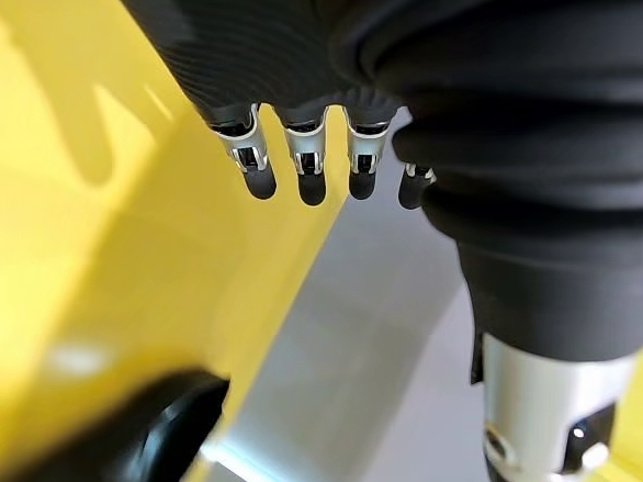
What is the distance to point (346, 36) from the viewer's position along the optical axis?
2.34 inches

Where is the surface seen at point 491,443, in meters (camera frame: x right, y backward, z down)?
(0.037, -0.071, 0.044)

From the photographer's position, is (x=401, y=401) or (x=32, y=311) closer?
(x=32, y=311)

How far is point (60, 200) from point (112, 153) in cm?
3.1

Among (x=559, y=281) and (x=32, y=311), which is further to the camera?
(x=32, y=311)

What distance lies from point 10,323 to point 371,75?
18.2 cm

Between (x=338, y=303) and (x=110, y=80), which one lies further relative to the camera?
(x=338, y=303)

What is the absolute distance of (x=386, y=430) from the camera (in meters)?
0.545

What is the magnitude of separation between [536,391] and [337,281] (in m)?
0.522

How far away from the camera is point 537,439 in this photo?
6.3cm

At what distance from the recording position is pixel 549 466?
6.4cm

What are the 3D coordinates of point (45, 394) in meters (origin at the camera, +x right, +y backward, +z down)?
(-0.144, -0.177, 0.080)

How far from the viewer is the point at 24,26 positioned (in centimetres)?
12.7

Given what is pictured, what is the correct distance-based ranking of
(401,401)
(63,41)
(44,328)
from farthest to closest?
(401,401)
(44,328)
(63,41)

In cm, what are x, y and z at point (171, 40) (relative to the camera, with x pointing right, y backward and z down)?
(-3.2, -7.9, -4.3)

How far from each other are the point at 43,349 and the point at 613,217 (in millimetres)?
221

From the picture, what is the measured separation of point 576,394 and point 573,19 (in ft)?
0.188

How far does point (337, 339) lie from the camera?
57.5 cm

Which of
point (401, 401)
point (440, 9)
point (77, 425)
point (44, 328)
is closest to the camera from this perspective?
point (440, 9)

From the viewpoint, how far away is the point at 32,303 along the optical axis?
157 millimetres

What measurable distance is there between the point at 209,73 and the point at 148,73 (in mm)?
106

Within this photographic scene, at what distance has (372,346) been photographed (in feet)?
1.836

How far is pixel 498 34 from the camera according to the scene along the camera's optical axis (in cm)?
4.4
